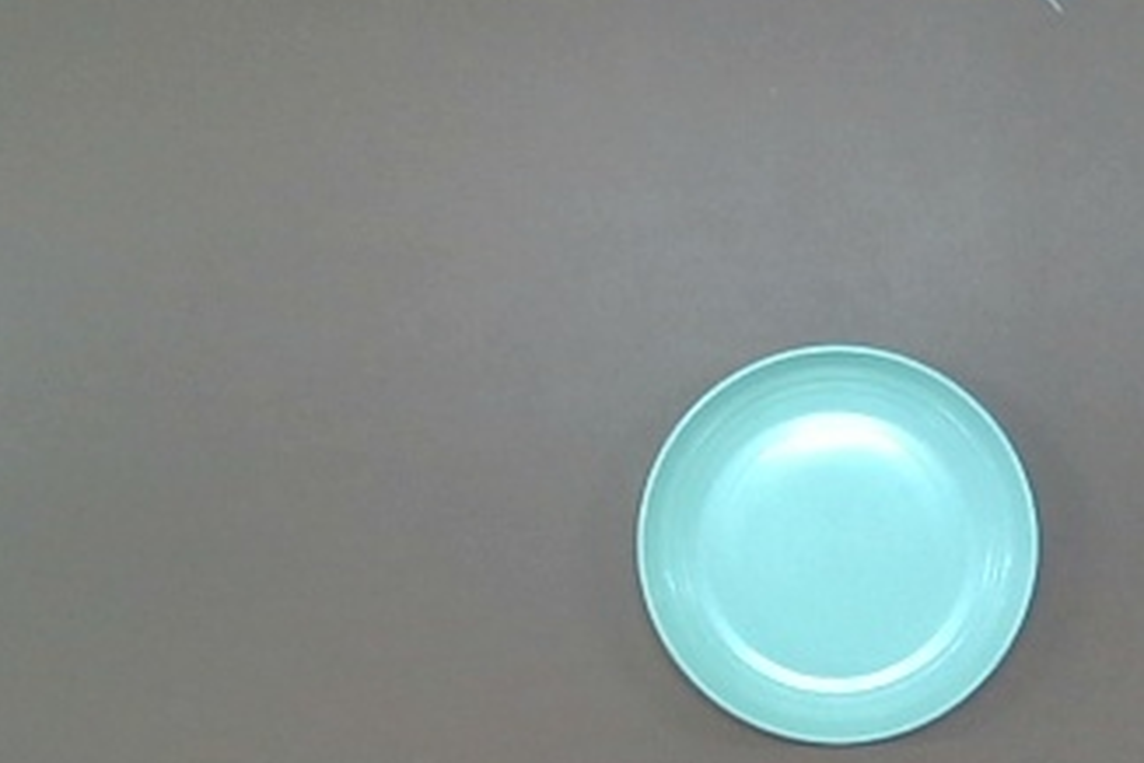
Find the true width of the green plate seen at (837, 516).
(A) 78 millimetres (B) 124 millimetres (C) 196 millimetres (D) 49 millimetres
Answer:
C
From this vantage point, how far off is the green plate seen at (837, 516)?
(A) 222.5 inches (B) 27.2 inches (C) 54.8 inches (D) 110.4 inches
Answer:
B
